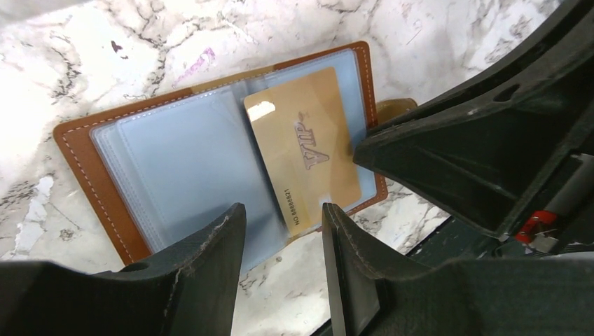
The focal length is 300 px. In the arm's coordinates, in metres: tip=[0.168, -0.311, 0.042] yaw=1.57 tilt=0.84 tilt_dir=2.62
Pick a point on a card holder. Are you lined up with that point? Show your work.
Card holder: pixel (77, 150)
Spot straight below the gripper: (269, 201)
Error right in the picture ~ -0.083 m
Error up in the picture ~ 0.032 m
Picture right, in the arm's axes = (cos(yaw), sin(yaw)) = (cos(1.57), sin(1.57)) = (0.001, 1.000)
Picture up, in the arm's axes = (-sin(yaw), cos(yaw)) = (-1.000, 0.001)
Move = error right * picture right + error up * picture up = -0.083 * (0.001, 1.000) + 0.032 * (-1.000, 0.001) = (-0.032, -0.083) m
New position = tip + move = (0.168, -0.311) + (-0.032, -0.083) = (0.136, -0.394) m
Length of the move = sqrt((-0.032)**2 + (-0.083)**2) = 0.089 m
Lined up (within 0.02 m)? 0.089 >= 0.02, so no
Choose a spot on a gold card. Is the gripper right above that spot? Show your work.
Gold card: pixel (307, 150)
Spot straight below the gripper: (269, 201)
Error right in the picture ~ 0.021 m
Error up in the picture ~ 0.027 m
Picture right, in the arm's axes = (cos(yaw), sin(yaw)) = (cos(1.57), sin(1.57)) = (0.001, 1.000)
Picture up, in the arm's axes = (-sin(yaw), cos(yaw)) = (-1.000, 0.001)
Move = error right * picture right + error up * picture up = 0.021 * (0.001, 1.000) + 0.027 * (-1.000, 0.001) = (-0.027, 0.021) m
New position = tip + move = (0.168, -0.311) + (-0.027, 0.021) = (0.141, -0.290) m
Length of the move = sqrt((-0.027)**2 + 0.021**2) = 0.034 m
Lined up (within 0.02 m)? 0.034 >= 0.02, so no
